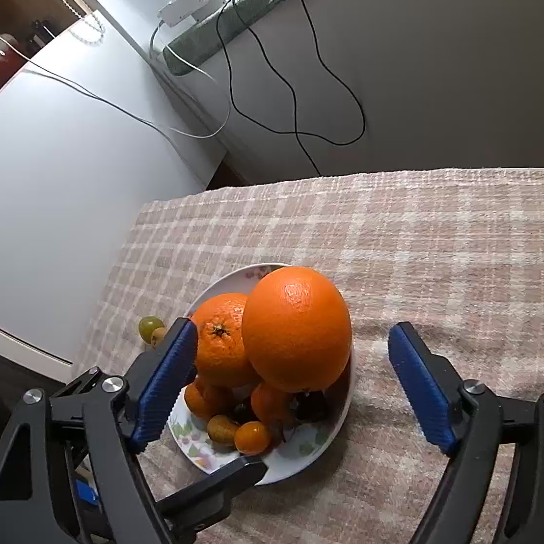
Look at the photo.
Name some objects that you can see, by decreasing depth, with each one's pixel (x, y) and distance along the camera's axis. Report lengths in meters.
green round fruit: [147, 325]; 0.311 m
orange fruit: [221, 360]; 0.185 m
orange fruit: [269, 404]; 0.175 m
orange fruit: [251, 438]; 0.170 m
white floral plate: [303, 445]; 0.161 m
orange fruit: [296, 327]; 0.145 m

